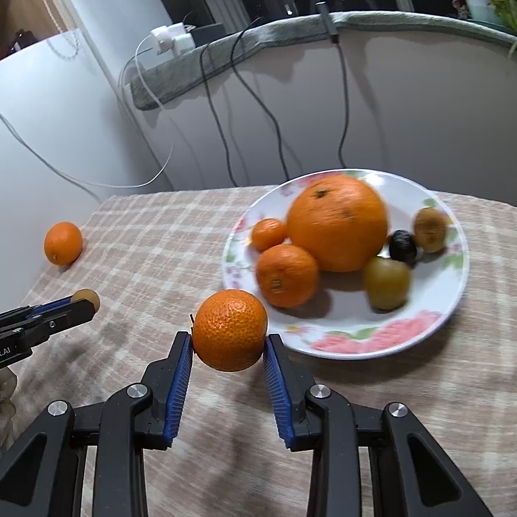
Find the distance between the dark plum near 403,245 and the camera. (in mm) 151mm.
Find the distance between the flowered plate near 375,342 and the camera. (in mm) 118mm.
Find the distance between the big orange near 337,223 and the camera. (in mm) 143mm.
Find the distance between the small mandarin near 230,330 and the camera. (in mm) 103mm.
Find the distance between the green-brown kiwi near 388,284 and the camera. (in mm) 134mm.
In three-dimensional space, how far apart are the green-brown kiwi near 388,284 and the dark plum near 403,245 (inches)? 1.6in.
